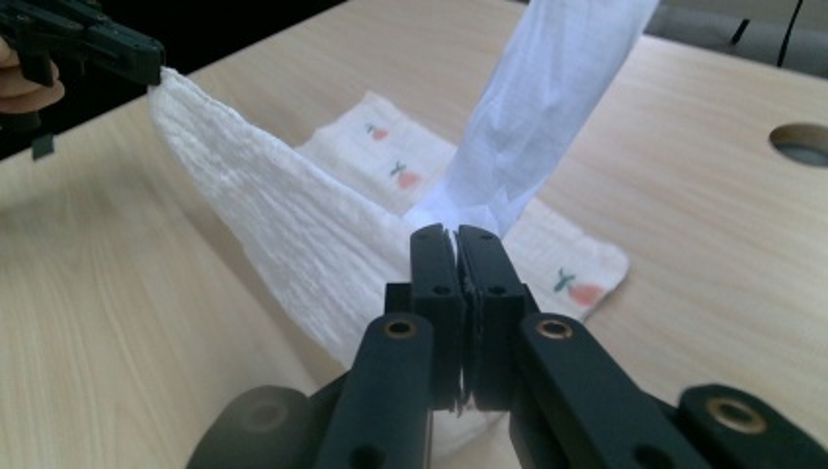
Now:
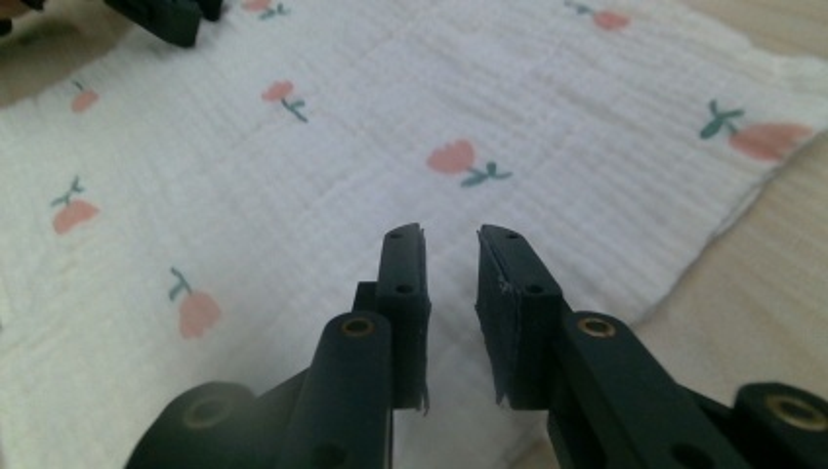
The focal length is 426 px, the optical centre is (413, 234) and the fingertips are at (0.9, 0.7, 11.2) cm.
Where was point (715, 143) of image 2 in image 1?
[561, 295]
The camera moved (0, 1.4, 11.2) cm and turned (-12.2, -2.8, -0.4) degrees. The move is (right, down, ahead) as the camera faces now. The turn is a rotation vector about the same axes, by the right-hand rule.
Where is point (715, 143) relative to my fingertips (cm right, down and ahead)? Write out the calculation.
Same point in image 1: (561, 295)
Lens distortion: small
Corrected for the turn = (561, 295) rotated by (12.2, 2.8, 0.4) degrees = (583, 205)
Shift in x = 583 - 715 = -132 px
Pixels from centre = 583 - 413 = 170 px
Depth = (focal length × move right - pixels from centre × move ahead) / shift = (426 × 0 - 170 × 11.2) / (-132) = (0 - 1904) / (-132) = -1904 / (-132) = 14.4 cm
Right of the camera = (x - centre x) × depth / focal length = (715 - 413) × 14.4 / 426 = 10.2 cm
Down from the camera = (y - centre y) × depth / focal length = (143 - 234) × 14.4 / 426 = -3.1 cm
From the fingertips = (right, down, depth) - fingertips = (10.2, -3.1, 14.4) - (0.9, 0.7, 11.2) = (9.3, -3.8, 3.2) cm
Between the fingers? no
